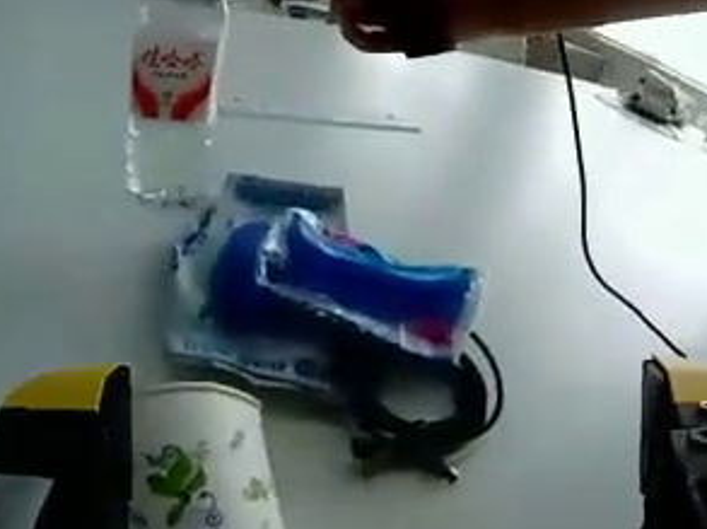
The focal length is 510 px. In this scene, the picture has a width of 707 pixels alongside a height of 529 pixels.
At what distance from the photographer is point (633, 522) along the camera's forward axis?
9.82 inches

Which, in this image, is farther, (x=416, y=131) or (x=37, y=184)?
(x=416, y=131)

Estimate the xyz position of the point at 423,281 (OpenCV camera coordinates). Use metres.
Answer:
(0.042, 0.011, 0.311)

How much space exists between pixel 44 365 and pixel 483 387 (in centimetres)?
25.9

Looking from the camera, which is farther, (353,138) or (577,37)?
(577,37)

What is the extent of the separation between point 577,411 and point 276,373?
0.682 feet

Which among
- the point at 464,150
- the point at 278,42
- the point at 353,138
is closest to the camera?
the point at 353,138

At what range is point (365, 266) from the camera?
1.046ft

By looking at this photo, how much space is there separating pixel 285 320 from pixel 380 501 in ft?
0.393

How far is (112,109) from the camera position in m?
0.486

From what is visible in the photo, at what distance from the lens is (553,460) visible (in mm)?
285

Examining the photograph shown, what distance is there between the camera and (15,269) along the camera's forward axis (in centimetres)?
28.1

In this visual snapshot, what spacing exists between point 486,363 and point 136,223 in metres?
0.273

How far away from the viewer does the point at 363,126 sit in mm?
649

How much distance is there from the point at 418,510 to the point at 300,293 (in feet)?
0.469

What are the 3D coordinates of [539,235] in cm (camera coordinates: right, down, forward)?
(20.1, -2.6, 53.0)

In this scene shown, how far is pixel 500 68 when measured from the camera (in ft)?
4.187

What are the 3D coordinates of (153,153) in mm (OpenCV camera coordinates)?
(-117, -60, 275)

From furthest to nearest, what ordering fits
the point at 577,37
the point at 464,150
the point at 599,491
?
the point at 577,37
the point at 464,150
the point at 599,491

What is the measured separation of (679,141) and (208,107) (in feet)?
4.812

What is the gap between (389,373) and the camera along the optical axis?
12.30 inches

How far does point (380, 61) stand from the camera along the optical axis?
37.81 inches
